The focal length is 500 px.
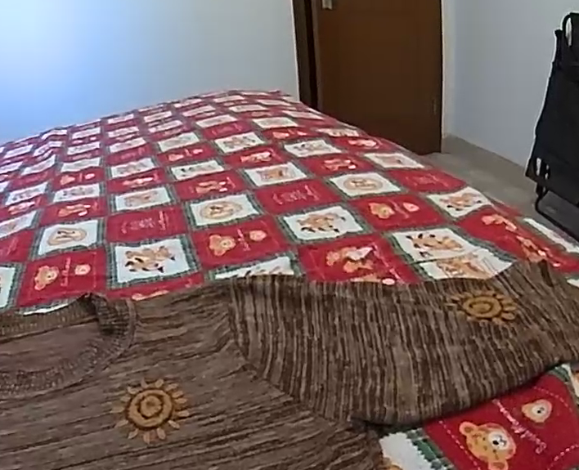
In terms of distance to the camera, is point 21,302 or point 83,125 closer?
point 21,302

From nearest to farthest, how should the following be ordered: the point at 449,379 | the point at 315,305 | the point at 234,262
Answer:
1. the point at 449,379
2. the point at 315,305
3. the point at 234,262

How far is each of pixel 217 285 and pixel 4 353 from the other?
0.192m

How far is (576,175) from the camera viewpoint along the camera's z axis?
1.770 m

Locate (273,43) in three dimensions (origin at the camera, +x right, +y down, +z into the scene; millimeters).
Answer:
(-60, -955, 2369)

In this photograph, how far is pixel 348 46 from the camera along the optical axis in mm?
2420

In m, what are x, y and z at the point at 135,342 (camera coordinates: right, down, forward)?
(-0.119, 0.082, 0.371)

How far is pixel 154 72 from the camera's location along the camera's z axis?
7.234ft

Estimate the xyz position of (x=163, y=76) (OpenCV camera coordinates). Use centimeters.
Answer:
(-56.3, -76.1, 222.8)

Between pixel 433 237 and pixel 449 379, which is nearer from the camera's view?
pixel 449 379

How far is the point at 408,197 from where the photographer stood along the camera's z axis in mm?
625

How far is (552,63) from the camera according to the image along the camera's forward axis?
1.871 meters

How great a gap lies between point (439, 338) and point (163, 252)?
1.003ft

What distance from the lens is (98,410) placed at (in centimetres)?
30.6

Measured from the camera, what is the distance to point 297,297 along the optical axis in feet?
1.336

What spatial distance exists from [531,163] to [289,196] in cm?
179.8

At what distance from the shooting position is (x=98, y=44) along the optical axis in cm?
205.7

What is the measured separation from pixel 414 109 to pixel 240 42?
101.7 centimetres

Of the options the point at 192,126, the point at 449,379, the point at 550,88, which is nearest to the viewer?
the point at 449,379

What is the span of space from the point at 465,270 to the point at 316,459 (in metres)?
0.258

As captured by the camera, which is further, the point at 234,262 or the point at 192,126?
the point at 192,126

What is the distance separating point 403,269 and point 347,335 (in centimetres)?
11.7

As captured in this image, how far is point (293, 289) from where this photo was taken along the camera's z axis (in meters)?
0.412
